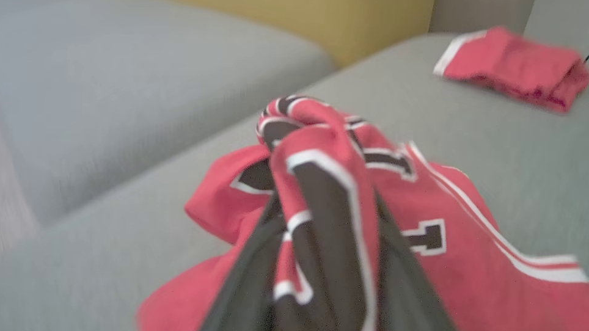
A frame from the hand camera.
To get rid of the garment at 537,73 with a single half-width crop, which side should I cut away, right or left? right
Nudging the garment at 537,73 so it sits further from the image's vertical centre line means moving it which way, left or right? right
